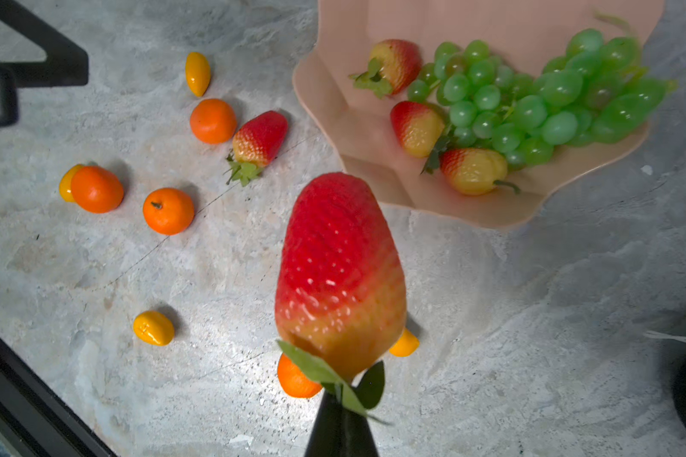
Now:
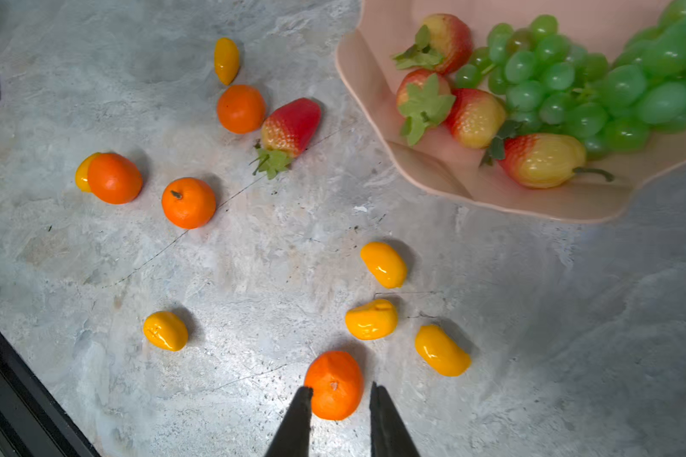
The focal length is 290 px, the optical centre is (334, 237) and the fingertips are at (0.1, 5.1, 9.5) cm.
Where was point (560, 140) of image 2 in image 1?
[484, 156]
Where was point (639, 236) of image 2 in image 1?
[561, 232]
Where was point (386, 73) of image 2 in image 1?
[344, 91]
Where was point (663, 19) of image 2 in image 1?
[568, 51]
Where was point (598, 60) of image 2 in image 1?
[525, 79]
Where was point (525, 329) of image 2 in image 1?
[466, 314]
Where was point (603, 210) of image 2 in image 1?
[516, 216]
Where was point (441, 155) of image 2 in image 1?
[391, 164]
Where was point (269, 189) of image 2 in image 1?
[243, 196]
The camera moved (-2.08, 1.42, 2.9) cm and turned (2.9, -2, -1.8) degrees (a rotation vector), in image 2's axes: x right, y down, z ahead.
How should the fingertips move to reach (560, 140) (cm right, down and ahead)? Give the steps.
Match in image 1: (484, 156)
Lens distortion: small
Corrected for the turn = (484, 156) rotated by (-2.9, 2, 1.8) degrees = (497, 175)
Parallax in x = 497 − 560 = -63 px
Pixels from centre = 497 − 334 = 163 px
Depth = (focal length × move right − pixels from centre × move ahead) / parallax = (290 × (-2.08) − 163 × 2.9) / (-63) = (-603.2 − 472.7) / (-63) = -1075.9 / (-63) = 17.1 cm
Right of the camera ≈ 13.3 cm
Down from the camera ≈ -5.4 cm
From the fingertips = (right, down, depth) − fingertips = (13.3, -5.4, 17.1) − (0.1, 5.1, 9.5) = (13.2, -10.5, 7.6) cm
If I closed now, would that point be between the fingertips? no
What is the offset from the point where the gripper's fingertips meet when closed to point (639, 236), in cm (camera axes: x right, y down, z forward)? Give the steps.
Match in image 1: (561, 232)
Lens distortion: small
Corrected for the turn = (561, 232) rotated by (-2.9, 2, 1.8) degrees = (578, 254)
Parallax in x = 578 − 639 = -61 px
Pixels from centre = 578 − 334 = 244 px
Depth = (focal length × move right − pixels from centre × move ahead) / parallax = (290 × (-2.08) − 244 × 2.9) / (-61) = (-603.2 − 707.6) / (-61) = -1310.8 / (-61) = 21.5 cm
Right of the camera = (x − centre x) × depth / focal length = (639 − 334) × 21.5 / 290 = 22.6 cm
Down from the camera = (y − centre y) × depth / focal length = (236 − 237) × 21.5 / 290 = -0.1 cm
From the fingertips = (right, down, depth) − fingertips = (22.6, -0.1, 21.5) − (0.1, 5.1, 9.5) = (22.5, -5.2, 12.0) cm
If I closed now, would that point be between the fingertips? no
